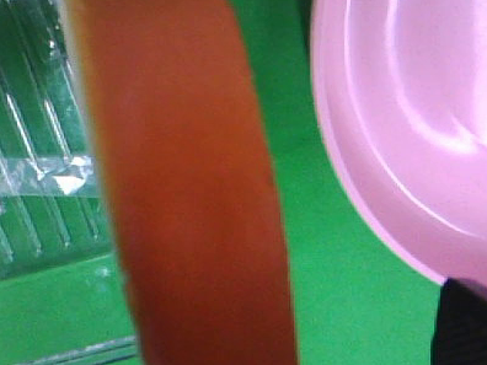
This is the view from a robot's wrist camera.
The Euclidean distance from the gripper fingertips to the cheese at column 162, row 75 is 2.5 in.
